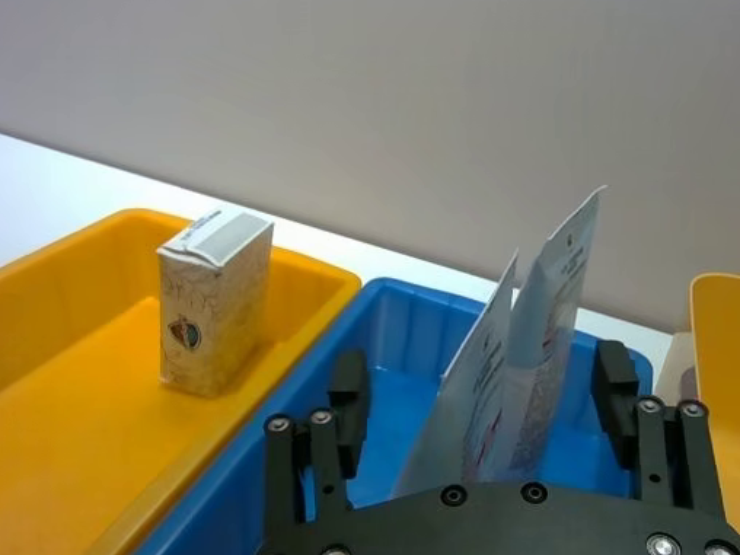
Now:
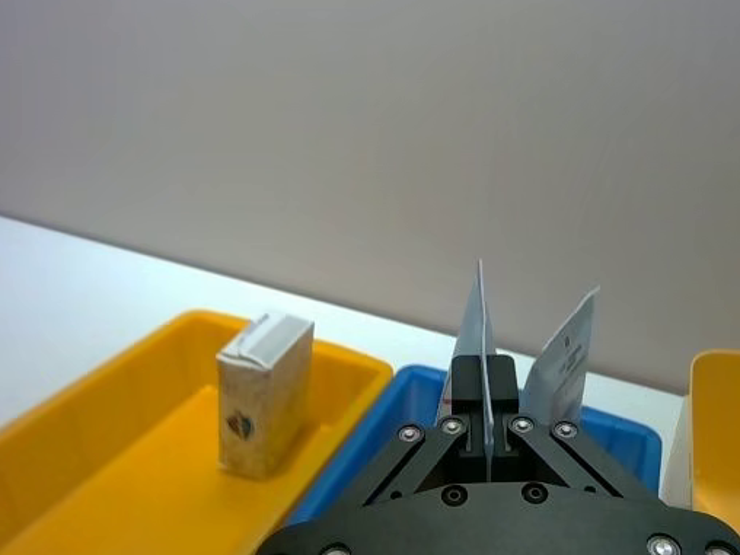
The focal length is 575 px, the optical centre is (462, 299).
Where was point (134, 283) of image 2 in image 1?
[67, 186]
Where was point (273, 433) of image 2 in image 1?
[223, 345]
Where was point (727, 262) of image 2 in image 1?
[724, 188]
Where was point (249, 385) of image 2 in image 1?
[197, 285]
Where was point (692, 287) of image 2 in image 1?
[684, 214]
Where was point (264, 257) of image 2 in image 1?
[217, 164]
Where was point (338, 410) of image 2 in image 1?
[298, 325]
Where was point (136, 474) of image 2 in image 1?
[62, 387]
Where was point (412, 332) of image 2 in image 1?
[381, 253]
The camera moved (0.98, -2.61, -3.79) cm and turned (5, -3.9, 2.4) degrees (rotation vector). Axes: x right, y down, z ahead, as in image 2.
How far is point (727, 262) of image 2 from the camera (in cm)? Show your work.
Match in image 1: (724, 188)
Lens distortion: small
Corrected for the turn = (724, 188) rotated by (-5, 3.9, -2.4) degrees = (765, 225)
Disparity in x = 765 − 727 = 38 px
Pixels from centre = 765 − 462 = 303 px
Depth = (focal length × move right − pixels from centre × move ahead) / disparity = (575 × 0.98 − 303 × (-3.79)) / 38 = (563.5 − (-1148.37)) / 38 = 1711.87 / 38 = 45.0 cm
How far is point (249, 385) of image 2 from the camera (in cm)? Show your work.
Match in image 1: (197, 285)
Lens distortion: small
Corrected for the turn = (197, 285) rotated by (-5, 3.9, -2.4) degrees = (243, 345)
Disparity in y = 345 − 385 = -40 px
Pixels from centre = 345 − 299 = 46 px
Depth = (focal length × move down − pixels from centre × move ahead) / disparity = (575 × (-2.61) − 46 × (-3.79)) / (-40) = (-1500.75 − (-174.34)) / (-40) = -1326.41 / (-40) = 33.2 cm
